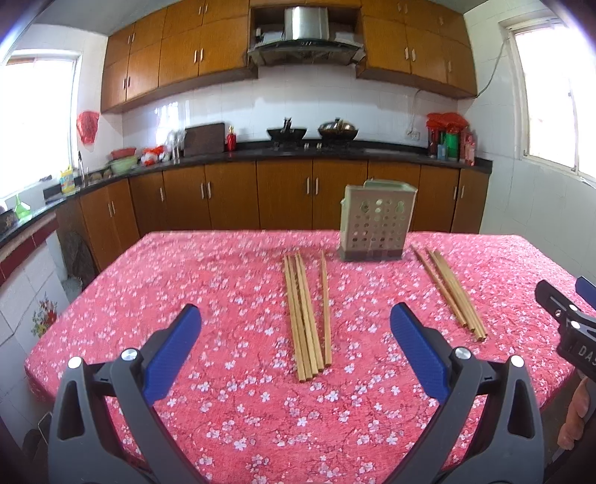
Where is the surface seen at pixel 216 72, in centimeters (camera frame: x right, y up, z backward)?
(-64.0, 136.5, -137.2)

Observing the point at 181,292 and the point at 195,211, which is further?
the point at 195,211

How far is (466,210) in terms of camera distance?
156.2 centimetres

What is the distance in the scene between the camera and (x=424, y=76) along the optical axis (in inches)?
51.17

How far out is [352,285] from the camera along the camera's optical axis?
0.360 metres

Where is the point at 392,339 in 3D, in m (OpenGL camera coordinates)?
(0.119, -0.121, -0.251)

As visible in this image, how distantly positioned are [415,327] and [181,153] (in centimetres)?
239.2

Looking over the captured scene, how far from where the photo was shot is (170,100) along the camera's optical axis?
5.781ft

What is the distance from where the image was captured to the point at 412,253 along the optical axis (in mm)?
458

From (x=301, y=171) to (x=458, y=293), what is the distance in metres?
1.351

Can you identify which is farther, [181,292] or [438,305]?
[181,292]

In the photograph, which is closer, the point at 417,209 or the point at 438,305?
the point at 438,305

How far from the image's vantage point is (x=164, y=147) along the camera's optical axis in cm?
190.7

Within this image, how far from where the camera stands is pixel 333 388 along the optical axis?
0.197 m

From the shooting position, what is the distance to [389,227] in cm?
40.3

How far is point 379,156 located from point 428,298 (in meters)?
1.373

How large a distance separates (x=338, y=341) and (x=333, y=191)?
141.0 cm

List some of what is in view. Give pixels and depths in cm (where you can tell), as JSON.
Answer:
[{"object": "holder", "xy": [376, 220], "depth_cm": 39.6}, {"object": "steel hood", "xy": [306, 33]}, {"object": "counter", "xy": [248, 152], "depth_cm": 161.6}]
